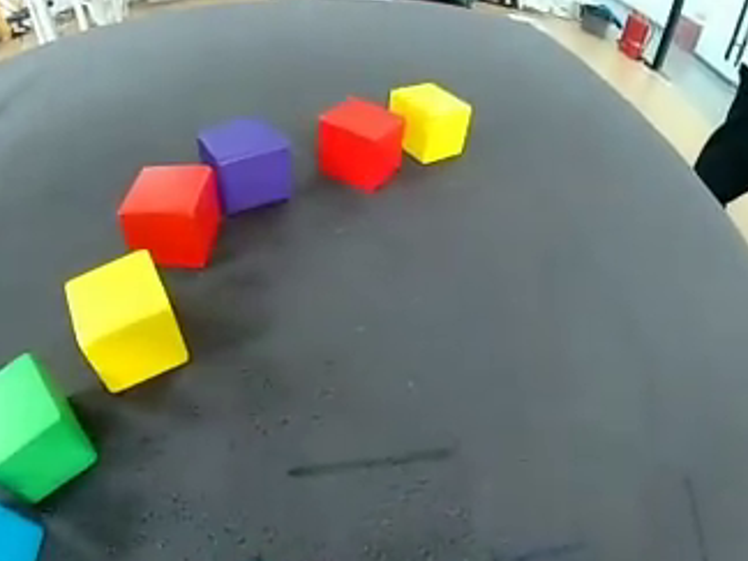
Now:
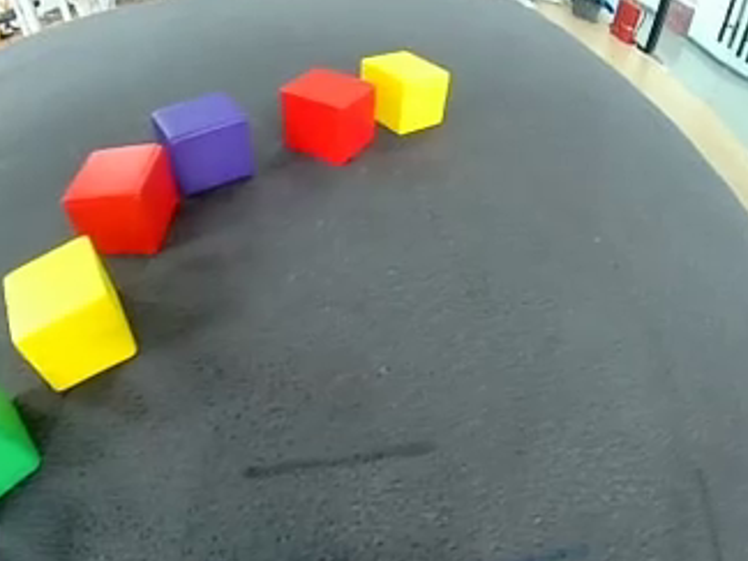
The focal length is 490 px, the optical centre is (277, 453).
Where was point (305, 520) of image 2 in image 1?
[345, 514]
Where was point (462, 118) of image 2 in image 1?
[481, 148]
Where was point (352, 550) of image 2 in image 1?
[384, 542]
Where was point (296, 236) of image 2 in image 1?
[331, 258]
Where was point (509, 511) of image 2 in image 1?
[519, 509]
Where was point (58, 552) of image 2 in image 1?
[115, 541]
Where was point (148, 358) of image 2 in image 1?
[200, 366]
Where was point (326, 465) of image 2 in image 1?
[362, 466]
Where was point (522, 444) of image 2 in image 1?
[532, 451]
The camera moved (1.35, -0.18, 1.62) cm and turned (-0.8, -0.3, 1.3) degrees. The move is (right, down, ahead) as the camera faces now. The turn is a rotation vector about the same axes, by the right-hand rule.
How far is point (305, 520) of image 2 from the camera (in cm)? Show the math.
In image 1: (345, 514)
Lens distortion: small
Without the rotation = (345, 514) rotated by (0.8, 0.3, -1.3) degrees = (349, 506)
Parallax in x = 349 − 305 = 44 px
Pixels from centre = 349 − 277 = 72 px
Depth = (focal length × move right − pixels from centre × move ahead) ÷ parallax = (490 × 1.35 − 72 × 1.62) ÷ 44 = (661.5 − 116.64) ÷ 44 = 544.86 ÷ 44 = 12.4 cm
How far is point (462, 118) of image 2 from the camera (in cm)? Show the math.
In image 1: (481, 148)
Lens distortion: too large to triangulate
Estimated depth ≈ 19.0 cm
